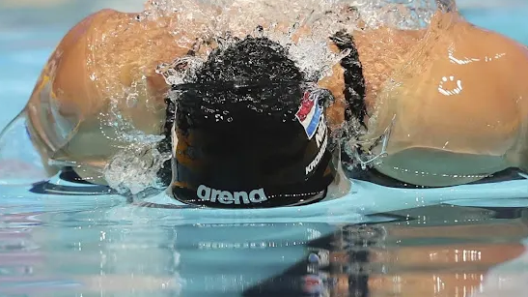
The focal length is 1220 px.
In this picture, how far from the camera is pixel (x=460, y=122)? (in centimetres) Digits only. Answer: 135
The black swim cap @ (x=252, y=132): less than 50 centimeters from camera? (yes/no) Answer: no
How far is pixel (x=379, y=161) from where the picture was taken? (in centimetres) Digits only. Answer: 141
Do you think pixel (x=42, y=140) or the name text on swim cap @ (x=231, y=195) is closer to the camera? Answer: name text on swim cap @ (x=231, y=195)
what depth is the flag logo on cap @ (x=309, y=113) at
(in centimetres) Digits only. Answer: 124
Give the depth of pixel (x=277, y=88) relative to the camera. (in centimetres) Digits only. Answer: 122
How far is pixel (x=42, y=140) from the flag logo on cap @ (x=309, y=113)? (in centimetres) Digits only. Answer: 43
